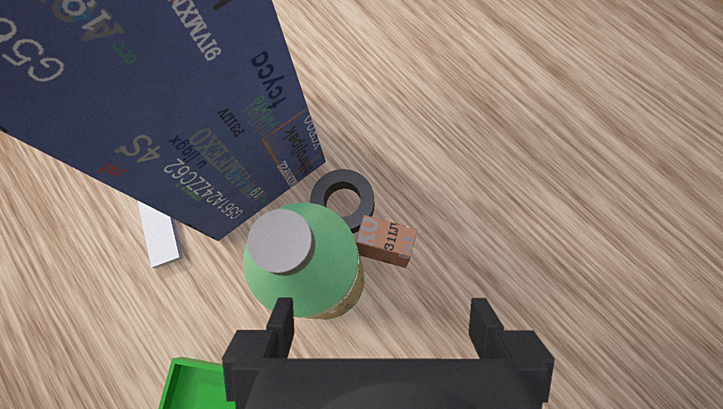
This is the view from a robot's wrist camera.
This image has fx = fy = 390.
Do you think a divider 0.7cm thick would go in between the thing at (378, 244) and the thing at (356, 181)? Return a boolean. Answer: false
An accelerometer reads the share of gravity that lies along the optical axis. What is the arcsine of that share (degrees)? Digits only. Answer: 73
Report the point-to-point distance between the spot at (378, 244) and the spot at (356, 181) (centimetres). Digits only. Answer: 7.7
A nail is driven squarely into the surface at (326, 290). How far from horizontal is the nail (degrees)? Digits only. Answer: 33
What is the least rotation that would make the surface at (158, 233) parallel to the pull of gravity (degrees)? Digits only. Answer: 90
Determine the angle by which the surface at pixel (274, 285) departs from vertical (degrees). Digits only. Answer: 33
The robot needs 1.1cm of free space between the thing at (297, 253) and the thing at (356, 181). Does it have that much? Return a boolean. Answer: false
